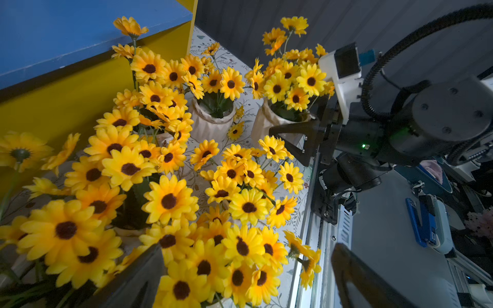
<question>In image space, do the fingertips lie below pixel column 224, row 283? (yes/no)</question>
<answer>No.</answer>
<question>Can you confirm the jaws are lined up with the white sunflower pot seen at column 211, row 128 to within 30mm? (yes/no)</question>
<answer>no</answer>
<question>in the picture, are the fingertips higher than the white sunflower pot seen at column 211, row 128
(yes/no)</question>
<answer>No.</answer>
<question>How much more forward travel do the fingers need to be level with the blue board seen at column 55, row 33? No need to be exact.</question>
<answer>16cm forward.</answer>
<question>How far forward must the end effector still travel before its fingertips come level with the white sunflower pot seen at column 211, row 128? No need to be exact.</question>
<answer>Estimated 25cm.</answer>
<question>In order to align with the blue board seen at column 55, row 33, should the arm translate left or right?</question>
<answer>Going by the photo, left.</answer>
